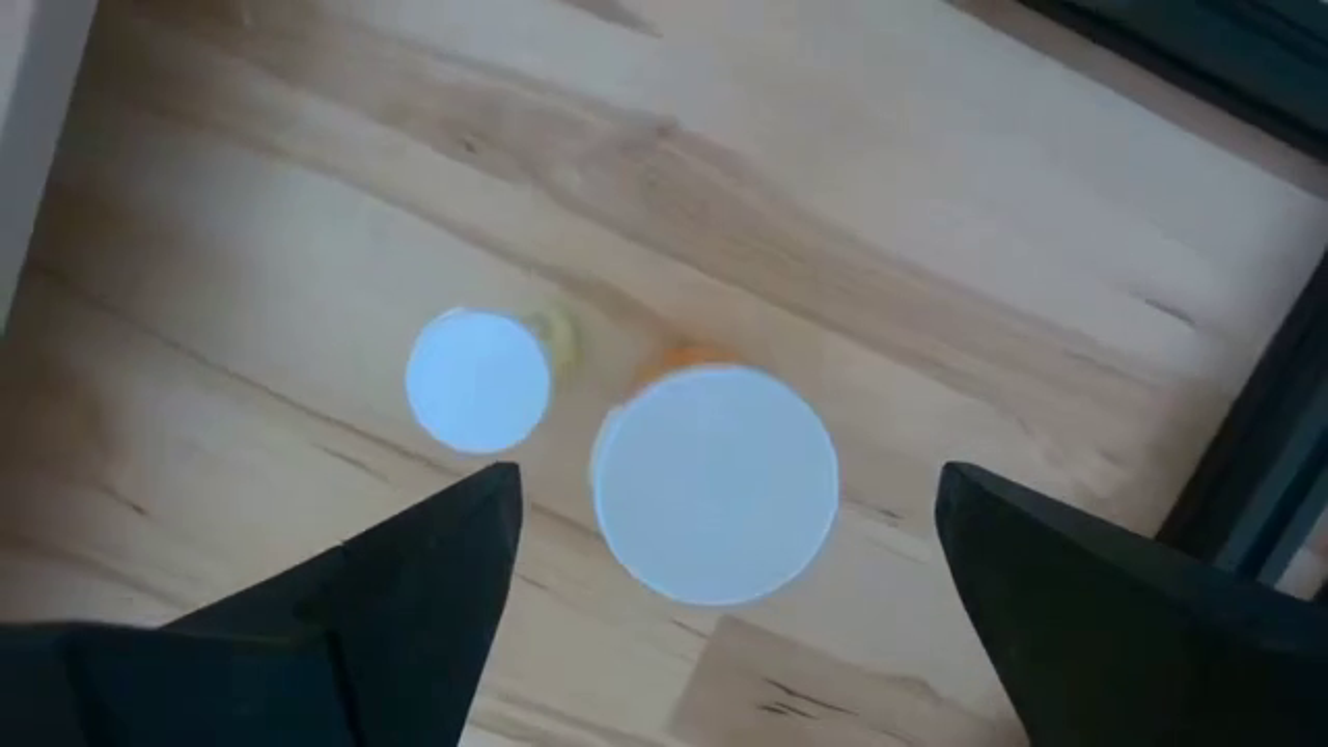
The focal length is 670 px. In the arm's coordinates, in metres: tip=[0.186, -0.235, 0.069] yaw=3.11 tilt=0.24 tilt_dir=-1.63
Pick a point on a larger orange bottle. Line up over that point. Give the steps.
Larger orange bottle: pixel (714, 482)
Spot straight below the gripper: (732, 477)
Offset right in the picture ≈ -0.003 m
Offset up in the picture ≈ -0.001 m
Picture right, in the arm's axes = (cos(yaw), sin(yaw)) = (cos(3.11), sin(3.11)) = (-1.000, 0.032)
Picture up, in the arm's axes = (-sin(yaw), cos(yaw)) = (-0.032, -1.000)
Move = offset right × picture right + offset up × picture up = -0.003 × (-1.000, 0.032) + (-0.001) × (-0.032, -1.000) = (0.003, 0.001) m
Target = tip + move = (0.186, -0.235) + (0.003, 0.001) = (0.189, -0.234) m
Length of the move = √(0.003² + 0.001²) = 0.003 m
Lined up before the move (within 0.02 m)? 0.003 < 0.02, so yes
